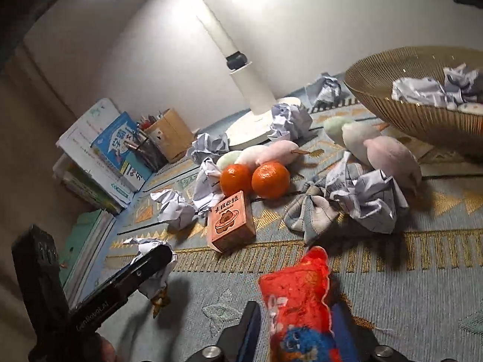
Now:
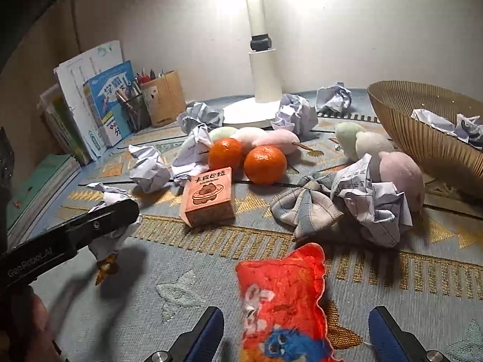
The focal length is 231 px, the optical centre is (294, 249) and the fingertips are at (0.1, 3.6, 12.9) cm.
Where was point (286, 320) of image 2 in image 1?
[297, 320]
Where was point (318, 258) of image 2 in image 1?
[323, 259]
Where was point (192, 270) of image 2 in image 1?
[228, 290]
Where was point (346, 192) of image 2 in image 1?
[334, 194]
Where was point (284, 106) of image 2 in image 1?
[276, 116]
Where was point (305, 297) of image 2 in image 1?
[313, 297]
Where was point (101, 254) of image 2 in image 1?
[151, 293]
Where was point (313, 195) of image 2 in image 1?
[314, 200]
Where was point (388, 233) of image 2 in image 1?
[380, 223]
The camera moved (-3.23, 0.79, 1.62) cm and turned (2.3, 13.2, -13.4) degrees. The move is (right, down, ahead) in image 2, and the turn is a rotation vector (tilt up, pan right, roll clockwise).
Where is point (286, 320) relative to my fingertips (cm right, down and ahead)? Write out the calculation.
Match in image 1: (297, 320)
Lens distortion: small
Without the rotation = (297, 320) rotated by (-2.3, -13.2, 13.4) degrees = (224, 325)
Shift in x = 224 - 286 = -62 px
Pixels from centre = 224 - 294 = -70 px
Depth = (focal length * move right - pixels from centre * move ahead) / shift = (231 * (-3.23) - (-70) * 1.62) / (-62) = (-746.13 - (-113.4)) / (-62) = -632.73 / (-62) = 10.2 cm
Right of the camera ≈ -0.4 cm
Down from the camera ≈ 3.3 cm
From the fingertips = (right, down, depth) - fingertips = (-0.4, 3.3, 10.2) - (0.1, 3.6, 12.9) = (-0.5, -0.3, -2.7) cm
Is that point where the fingertips would close? maybe
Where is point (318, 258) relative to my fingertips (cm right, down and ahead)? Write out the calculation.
Match in image 1: (323, 259)
Lens distortion: small
Without the rotation = (323, 259) rotated by (-2.3, -13.2, 13.4) degrees = (266, 268)
Shift in x = 266 - 318 = -52 px
Pixels from centre = 266 - 294 = -28 px
Depth = (focal length * move right - pixels from centre * move ahead) / shift = (231 * (-3.23) - (-28) * 1.62) / (-52) = (-746.13 - (-45.36)) / (-52) = -700.77 / (-52) = 13.5 cm
Right of the camera = (x - centre x) * depth / focal length = (318 - 294) * 13.5 / 231 = 1.4 cm
Down from the camera = (y - centre y) * depth / focal length = (258 - 249) * 13.5 / 231 = 0.5 cm
From the fingertips = (right, down, depth) - fingertips = (1.4, 0.5, 13.5) - (0.1, 3.6, 12.9) = (1.3, -3.1, 0.6) cm
Is that point where the fingertips would close? no
